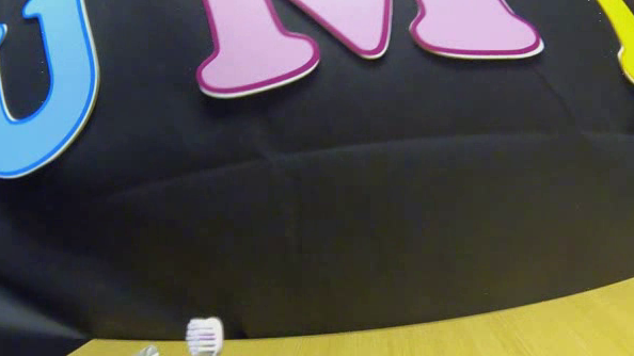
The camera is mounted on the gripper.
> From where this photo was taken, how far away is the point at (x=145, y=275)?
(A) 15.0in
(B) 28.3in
(A)
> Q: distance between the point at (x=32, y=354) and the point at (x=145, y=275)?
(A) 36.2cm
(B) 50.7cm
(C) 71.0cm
(A)
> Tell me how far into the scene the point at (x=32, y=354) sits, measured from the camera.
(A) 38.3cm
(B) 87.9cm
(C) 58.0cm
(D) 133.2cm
(A)
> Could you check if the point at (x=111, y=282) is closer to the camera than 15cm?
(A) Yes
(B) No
(B)
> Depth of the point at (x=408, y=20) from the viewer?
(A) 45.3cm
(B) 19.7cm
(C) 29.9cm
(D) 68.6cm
(C)
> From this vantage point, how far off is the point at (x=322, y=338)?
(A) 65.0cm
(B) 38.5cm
(B)
